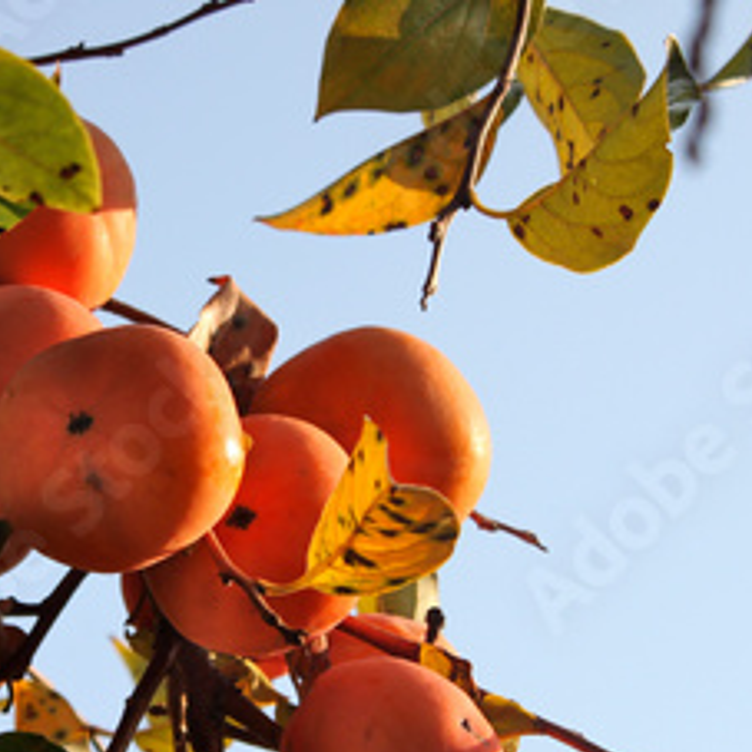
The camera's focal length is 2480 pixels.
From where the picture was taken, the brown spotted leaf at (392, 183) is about 80.3 cm away.
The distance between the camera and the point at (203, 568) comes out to 69.6 cm.
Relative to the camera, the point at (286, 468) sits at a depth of 69.0 cm.
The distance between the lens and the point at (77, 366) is 66.9 cm.
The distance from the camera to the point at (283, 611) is 70.2 cm.
